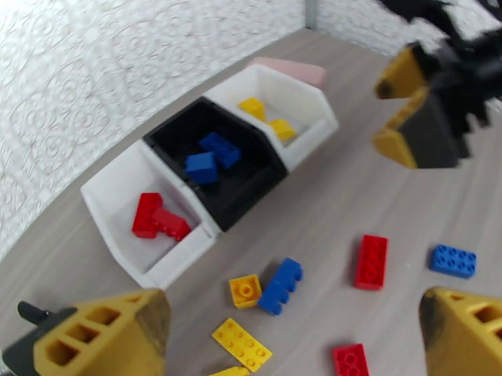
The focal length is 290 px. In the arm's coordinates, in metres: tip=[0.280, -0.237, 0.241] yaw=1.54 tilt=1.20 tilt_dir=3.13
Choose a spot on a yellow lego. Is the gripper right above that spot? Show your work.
Yellow lego: at (230, 334)
Going straight down, the gripper lands at: (297, 355)
Offset right in the picture ≈ -0.074 m
Offset up in the picture ≈ 0.023 m
Picture right, in the arm's axes = (cos(yaw), sin(yaw)) = (cos(1.54), sin(1.54)) = (0.031, 1.000)
Picture up, in the arm's axes = (-sin(yaw), cos(yaw)) = (-1.000, 0.031)
Move = offset right · picture right + offset up · picture up = -0.074 · (0.031, 1.000) + 0.023 · (-1.000, 0.031) = (-0.025, -0.073) m
New position = tip + move = (0.280, -0.237) + (-0.025, -0.073) = (0.255, -0.310) m
Distance to move = √((-0.025)² + (-0.073)²) = 0.077 m
Lined up (within 0.02 m)? 0.077 ≥ 0.02, so no
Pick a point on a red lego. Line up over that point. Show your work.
Red lego: at (350, 359)
Going straight down, the gripper lands at: (297, 355)
Offset right in the picture ≈ 0.055 m
Offset up in the picture ≈ -0.008 m
Picture right, in the arm's axes = (cos(yaw), sin(yaw)) = (cos(1.54), sin(1.54)) = (0.031, 1.000)
Picture up, in the arm's axes = (-sin(yaw), cos(yaw)) = (-1.000, 0.031)
Move = offset right · picture right + offset up · picture up = 0.055 · (0.031, 1.000) + (-0.008) · (-1.000, 0.031) = (0.010, 0.055) m
New position = tip + move = (0.280, -0.237) + (0.010, 0.055) = (0.290, -0.182) m
Distance to move = √(0.010² + 0.055²) = 0.056 m
Lined up before the move (within 0.02 m)? 0.056 ≥ 0.02, so no
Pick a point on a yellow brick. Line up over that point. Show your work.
Yellow brick: at (256, 105)
Going straight down, the gripper lands at: (297, 355)
Offset right in the picture ≈ -0.059 m
Offset up in the picture ≈ 0.364 m
Picture right, in the arm's axes = (cos(yaw), sin(yaw)) = (cos(1.54), sin(1.54)) = (0.031, 1.000)
Picture up, in the arm's axes = (-sin(yaw), cos(yaw)) = (-1.000, 0.031)
Move = offset right · picture right + offset up · picture up = -0.059 · (0.031, 1.000) + 0.364 · (-1.000, 0.031) = (-0.366, -0.048) m
New position = tip + move = (0.280, -0.237) + (-0.366, -0.048) = (-0.086, -0.285) m
Distance to move = √((-0.366)² + (-0.048)²) = 0.369 m
Lined up before the move (within 0.02 m)? 0.369 ≥ 0.02, so no
